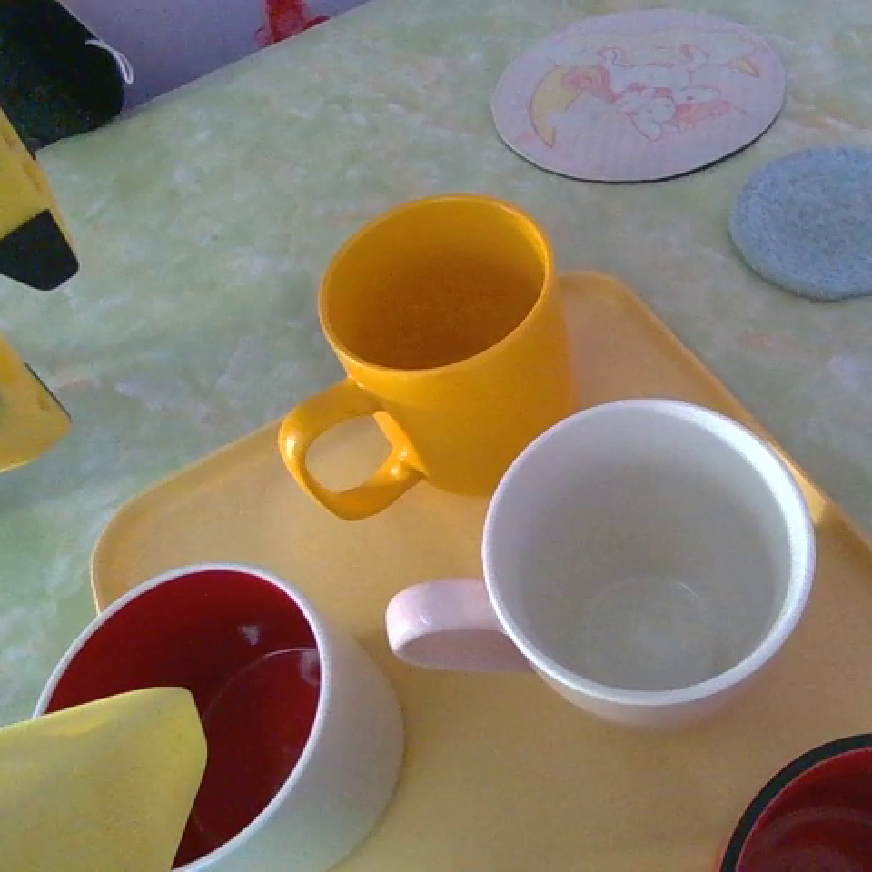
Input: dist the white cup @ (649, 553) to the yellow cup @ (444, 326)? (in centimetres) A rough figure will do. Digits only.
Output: 13
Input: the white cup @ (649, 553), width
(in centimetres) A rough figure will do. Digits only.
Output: 8
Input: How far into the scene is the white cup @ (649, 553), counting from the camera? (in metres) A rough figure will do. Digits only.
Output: 0.25
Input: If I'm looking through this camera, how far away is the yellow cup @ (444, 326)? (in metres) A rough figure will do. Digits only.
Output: 0.31
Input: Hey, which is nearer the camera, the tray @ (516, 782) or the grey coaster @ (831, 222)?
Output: tray
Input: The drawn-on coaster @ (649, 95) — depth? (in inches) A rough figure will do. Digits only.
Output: 17
